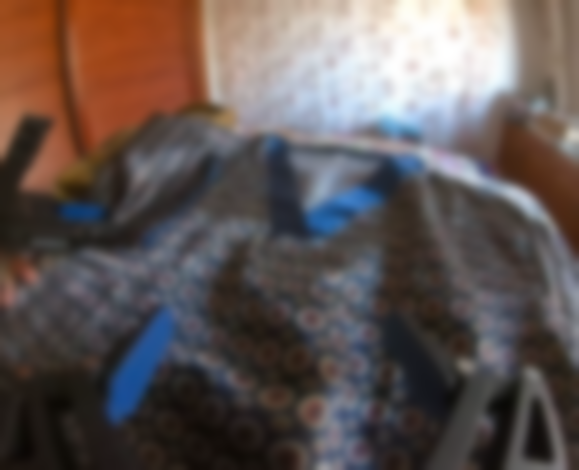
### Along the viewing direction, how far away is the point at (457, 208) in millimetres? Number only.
248

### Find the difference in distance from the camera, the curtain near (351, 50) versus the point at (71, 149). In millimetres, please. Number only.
958

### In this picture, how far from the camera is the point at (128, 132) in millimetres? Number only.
362

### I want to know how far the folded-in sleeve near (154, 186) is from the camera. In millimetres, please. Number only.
285

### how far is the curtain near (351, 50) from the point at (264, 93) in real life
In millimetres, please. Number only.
788

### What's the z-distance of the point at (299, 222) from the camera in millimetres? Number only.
237

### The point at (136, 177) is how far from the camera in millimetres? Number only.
270

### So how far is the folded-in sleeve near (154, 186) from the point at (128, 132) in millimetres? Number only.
171

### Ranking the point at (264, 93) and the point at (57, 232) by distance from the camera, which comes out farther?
point at (264, 93)

